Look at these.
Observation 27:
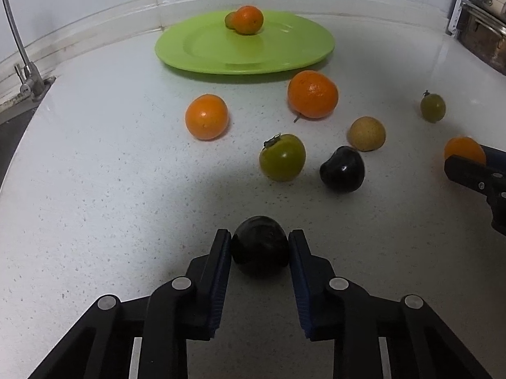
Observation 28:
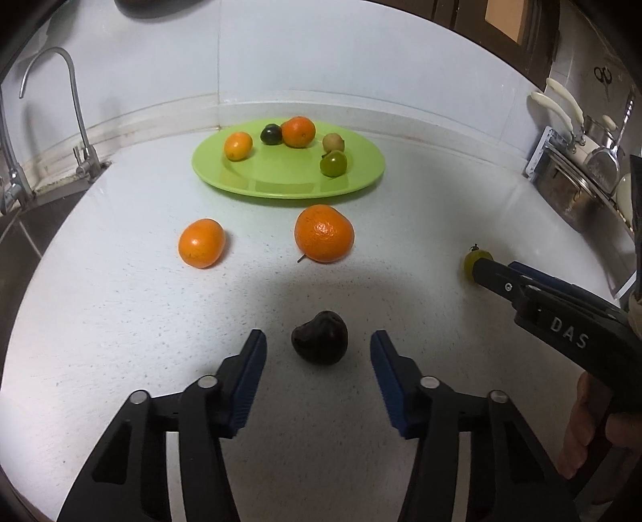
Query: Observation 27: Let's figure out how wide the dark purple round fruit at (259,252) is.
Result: about 0.026 metres
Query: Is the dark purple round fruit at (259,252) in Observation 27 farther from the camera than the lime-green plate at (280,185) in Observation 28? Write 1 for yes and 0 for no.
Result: 0
